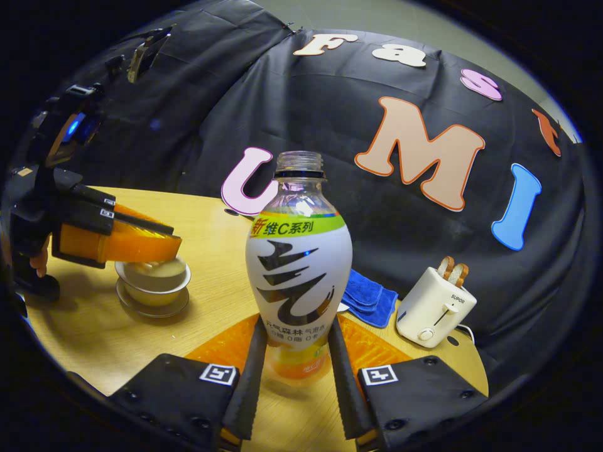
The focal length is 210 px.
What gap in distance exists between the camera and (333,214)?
0.093 m

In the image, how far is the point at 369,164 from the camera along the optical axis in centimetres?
60.0

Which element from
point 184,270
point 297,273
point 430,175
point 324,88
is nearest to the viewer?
point 297,273

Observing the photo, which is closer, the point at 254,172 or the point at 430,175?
the point at 430,175

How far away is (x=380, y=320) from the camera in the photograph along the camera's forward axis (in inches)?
14.62

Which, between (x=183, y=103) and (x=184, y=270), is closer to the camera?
(x=184, y=270)

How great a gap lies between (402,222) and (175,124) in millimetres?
1053

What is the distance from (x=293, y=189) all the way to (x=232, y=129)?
0.981 m

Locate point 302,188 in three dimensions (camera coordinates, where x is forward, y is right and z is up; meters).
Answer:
(0.096, 0.000, 0.021)

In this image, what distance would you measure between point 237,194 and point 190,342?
0.683m

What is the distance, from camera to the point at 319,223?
8.5 cm

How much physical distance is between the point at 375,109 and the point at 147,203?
0.884 metres

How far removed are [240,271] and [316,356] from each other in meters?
0.307

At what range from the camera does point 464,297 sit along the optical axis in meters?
0.263

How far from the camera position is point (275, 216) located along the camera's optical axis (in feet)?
0.282

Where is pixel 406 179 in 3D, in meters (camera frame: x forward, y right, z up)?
(0.540, 0.317, 0.161)

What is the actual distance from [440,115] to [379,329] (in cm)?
74.1

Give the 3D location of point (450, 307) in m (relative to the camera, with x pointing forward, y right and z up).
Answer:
(0.271, 0.279, -0.170)

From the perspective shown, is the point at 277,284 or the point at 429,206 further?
the point at 429,206

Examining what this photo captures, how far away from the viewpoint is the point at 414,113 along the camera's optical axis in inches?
19.56

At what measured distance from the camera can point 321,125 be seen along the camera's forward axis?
67.8cm

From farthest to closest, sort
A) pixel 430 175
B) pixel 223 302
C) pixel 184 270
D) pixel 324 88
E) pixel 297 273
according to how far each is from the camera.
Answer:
1. pixel 324 88
2. pixel 430 175
3. pixel 223 302
4. pixel 184 270
5. pixel 297 273

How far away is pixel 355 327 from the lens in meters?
0.111
